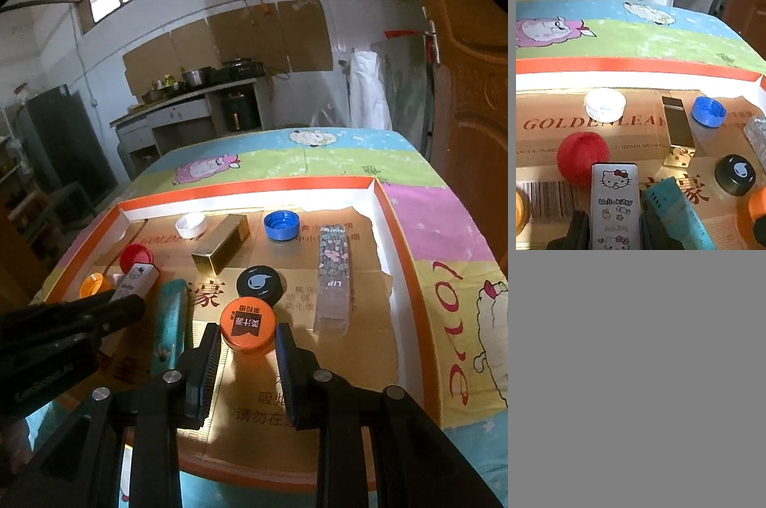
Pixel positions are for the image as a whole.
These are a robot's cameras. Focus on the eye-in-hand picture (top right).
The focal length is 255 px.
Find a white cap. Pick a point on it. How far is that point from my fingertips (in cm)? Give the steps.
Where the fingertips would meet: at (615, 218), depth ≈ 13.1 cm
White cap: at (605, 105), depth ≈ 18.9 cm
Ahead = object depth − fingertip depth = 18.9 − 13.1 = 5.8 cm
Right of the fingertips ≈ -0.8 cm
Down from the fingertips ≈ -7.0 cm
Straight-line distance = √(ahead² + right² + down²) = √(5.8² + (-0.8)² + (-7.0)²) = 9.1 cm
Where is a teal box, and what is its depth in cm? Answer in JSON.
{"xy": [684, 219], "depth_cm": 13.2}
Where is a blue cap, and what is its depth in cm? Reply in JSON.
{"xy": [708, 110], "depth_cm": 21.1}
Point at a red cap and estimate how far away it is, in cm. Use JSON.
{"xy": [583, 154], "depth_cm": 13.8}
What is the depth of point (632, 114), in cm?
20.2
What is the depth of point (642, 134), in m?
0.187
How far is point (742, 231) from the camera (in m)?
0.146
